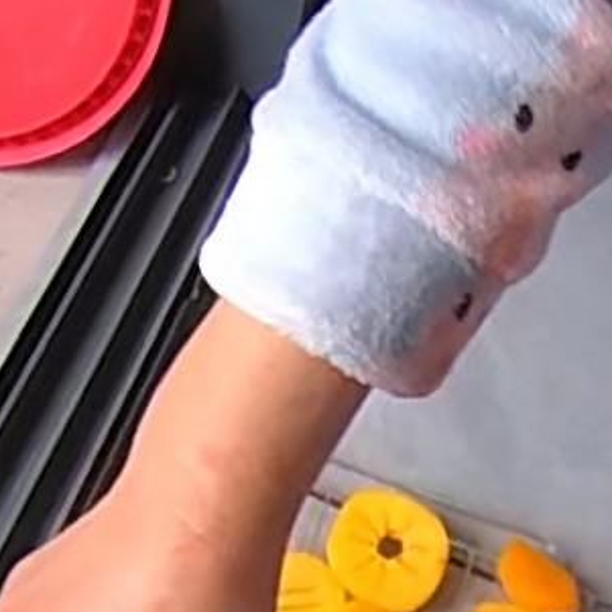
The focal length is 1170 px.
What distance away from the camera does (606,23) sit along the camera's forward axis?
298 millimetres

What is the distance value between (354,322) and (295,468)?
0.141 ft

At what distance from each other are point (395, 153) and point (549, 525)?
462 mm

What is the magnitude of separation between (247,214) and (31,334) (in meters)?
0.364

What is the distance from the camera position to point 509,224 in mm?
310

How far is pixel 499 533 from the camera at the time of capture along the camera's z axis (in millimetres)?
685

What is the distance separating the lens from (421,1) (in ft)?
1.000

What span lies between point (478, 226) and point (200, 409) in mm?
86

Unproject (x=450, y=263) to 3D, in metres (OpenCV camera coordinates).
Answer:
(0.036, -0.011, 0.307)

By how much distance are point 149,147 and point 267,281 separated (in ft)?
1.389

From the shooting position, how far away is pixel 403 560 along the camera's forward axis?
0.653m

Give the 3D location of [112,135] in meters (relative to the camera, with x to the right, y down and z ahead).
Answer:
(-0.128, -0.113, 0.768)

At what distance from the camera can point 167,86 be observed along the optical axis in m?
0.737

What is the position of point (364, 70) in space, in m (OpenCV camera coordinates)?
(0.016, -0.062, 0.310)

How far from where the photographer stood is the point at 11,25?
72.7cm

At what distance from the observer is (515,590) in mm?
658

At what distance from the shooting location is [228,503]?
11.94 inches
